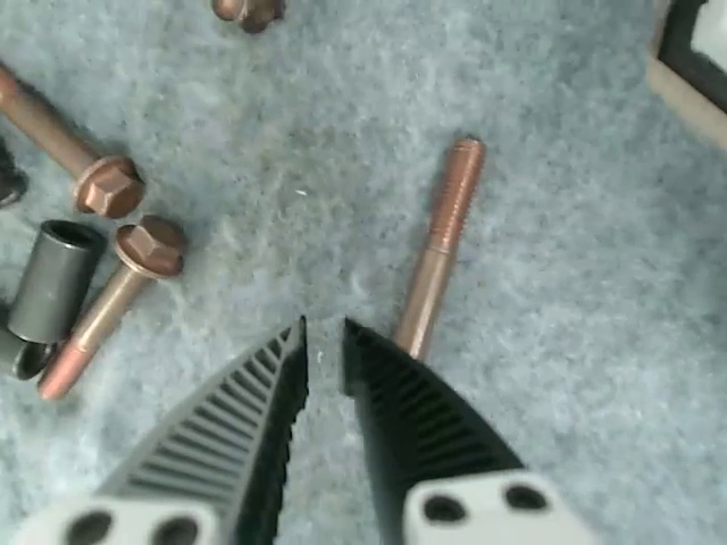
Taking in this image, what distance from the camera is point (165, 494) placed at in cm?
7.9

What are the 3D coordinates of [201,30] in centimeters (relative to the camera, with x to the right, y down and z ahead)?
(-4.4, -6.8, 14.2)

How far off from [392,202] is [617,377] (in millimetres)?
81

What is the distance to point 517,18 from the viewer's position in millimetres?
134

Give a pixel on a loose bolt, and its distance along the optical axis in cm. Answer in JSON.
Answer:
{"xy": [436, 250], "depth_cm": 14.1}

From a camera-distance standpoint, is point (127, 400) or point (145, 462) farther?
point (127, 400)

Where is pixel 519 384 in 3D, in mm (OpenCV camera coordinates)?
(47, 32, 151)

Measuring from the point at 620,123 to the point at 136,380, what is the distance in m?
0.164

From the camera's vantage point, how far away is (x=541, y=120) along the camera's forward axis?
0.137 metres

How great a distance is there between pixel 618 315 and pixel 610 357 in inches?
0.49

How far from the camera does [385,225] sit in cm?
14.7

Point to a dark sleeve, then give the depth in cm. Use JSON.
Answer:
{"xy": [52, 278], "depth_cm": 15.3}

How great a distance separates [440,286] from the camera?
14.4cm

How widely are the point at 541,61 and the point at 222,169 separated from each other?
9.3 cm

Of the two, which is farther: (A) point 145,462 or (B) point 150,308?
(B) point 150,308

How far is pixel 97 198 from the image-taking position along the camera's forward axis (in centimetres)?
14.5

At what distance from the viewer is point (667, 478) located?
5.90 inches

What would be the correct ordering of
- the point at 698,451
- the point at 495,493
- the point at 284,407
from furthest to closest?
1. the point at 698,451
2. the point at 284,407
3. the point at 495,493

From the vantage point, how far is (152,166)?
0.153 m
